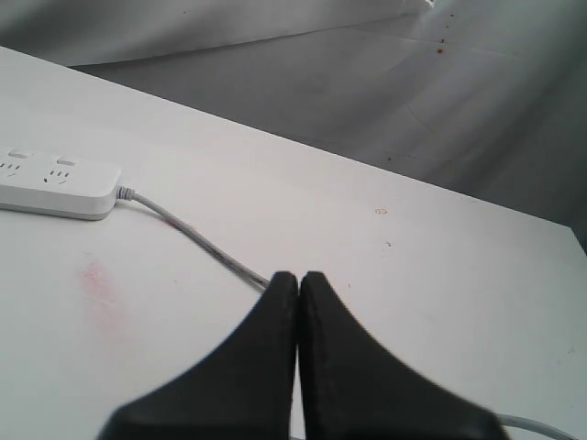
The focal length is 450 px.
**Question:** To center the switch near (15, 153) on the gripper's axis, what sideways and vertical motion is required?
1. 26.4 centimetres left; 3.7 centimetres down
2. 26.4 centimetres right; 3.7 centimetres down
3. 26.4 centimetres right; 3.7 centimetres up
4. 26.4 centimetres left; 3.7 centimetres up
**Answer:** 1

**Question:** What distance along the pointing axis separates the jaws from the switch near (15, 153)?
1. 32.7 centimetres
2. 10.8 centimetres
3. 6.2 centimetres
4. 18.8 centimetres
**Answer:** 1

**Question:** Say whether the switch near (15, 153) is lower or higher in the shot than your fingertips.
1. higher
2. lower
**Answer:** 1

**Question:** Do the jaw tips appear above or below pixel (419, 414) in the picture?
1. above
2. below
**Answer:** 1

